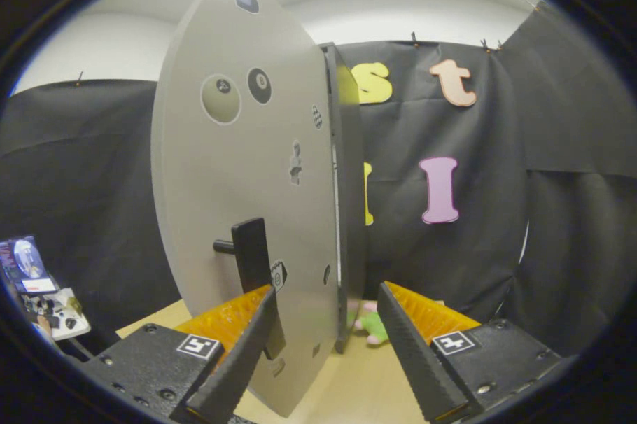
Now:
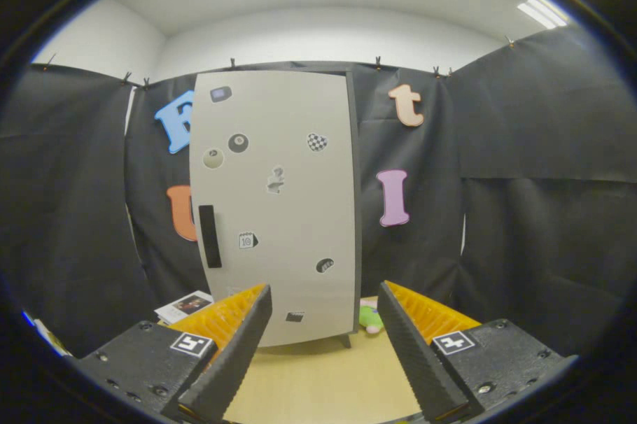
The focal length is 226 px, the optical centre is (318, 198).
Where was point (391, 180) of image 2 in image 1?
[437, 169]
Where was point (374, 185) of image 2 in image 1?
[418, 175]
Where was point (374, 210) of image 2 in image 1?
[417, 204]
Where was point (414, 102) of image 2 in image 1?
[463, 79]
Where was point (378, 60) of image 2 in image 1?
[413, 36]
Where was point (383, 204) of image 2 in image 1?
[427, 197]
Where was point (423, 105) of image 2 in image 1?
[474, 82]
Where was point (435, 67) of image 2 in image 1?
[482, 40]
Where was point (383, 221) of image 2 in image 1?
[427, 217]
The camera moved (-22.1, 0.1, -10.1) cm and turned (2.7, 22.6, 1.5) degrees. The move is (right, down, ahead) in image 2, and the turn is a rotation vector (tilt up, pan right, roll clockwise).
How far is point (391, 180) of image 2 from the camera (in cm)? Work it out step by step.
Match in image 1: (437, 169)
Lens distortion: too large to triangulate
Depth ≈ 109.7 cm
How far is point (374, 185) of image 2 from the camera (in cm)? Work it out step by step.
Match in image 1: (418, 175)
Lens distortion: too large to triangulate
Depth ≈ 109.3 cm
